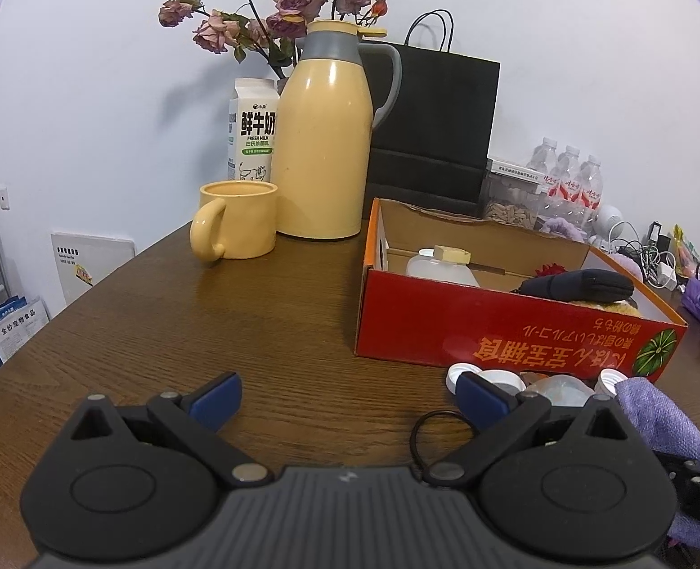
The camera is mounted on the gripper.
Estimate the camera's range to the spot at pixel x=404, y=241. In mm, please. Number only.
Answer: 429
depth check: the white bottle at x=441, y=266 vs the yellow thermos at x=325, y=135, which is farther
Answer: yellow thermos
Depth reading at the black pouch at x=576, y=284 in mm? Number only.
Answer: 251
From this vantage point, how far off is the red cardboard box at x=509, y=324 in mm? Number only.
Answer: 213
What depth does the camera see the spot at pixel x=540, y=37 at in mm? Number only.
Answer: 480
